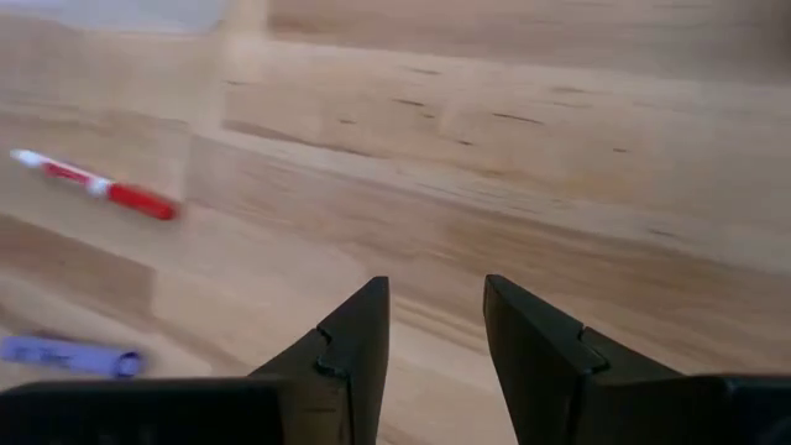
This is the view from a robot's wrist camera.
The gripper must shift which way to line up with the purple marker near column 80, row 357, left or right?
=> Left
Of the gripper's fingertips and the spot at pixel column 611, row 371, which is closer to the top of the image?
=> The gripper's fingertips
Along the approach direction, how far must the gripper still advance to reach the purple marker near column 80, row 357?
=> 10.6 centimeters
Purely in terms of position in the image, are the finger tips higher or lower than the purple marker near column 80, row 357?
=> Higher
